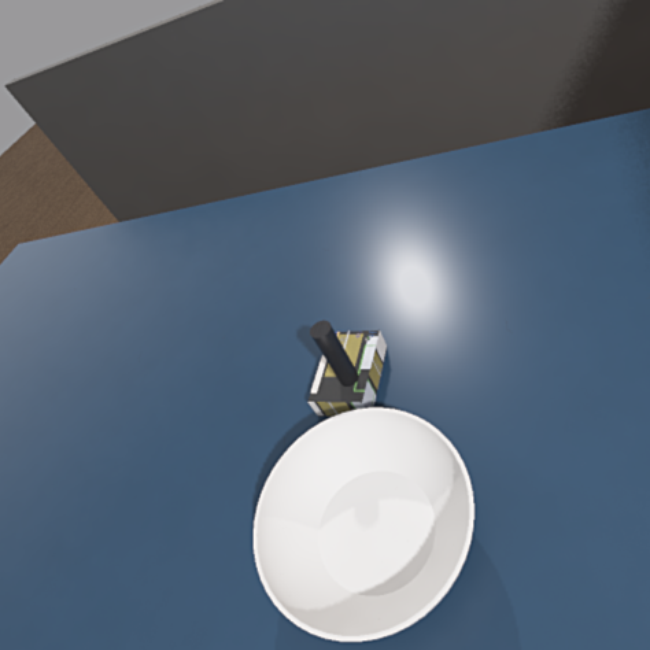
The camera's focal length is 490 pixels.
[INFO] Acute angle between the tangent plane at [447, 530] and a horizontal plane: 43°
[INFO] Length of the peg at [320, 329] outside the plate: 2.3 inches
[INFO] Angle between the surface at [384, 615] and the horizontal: 47°
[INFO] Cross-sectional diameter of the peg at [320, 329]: 0.6 inches
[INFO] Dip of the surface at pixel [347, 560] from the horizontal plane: 0°
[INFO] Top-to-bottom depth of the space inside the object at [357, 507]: 1.3 inches
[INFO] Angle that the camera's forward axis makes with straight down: 47°
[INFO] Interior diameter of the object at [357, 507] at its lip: 4.9 inches
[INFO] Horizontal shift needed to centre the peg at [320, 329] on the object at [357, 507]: 4.2 inches
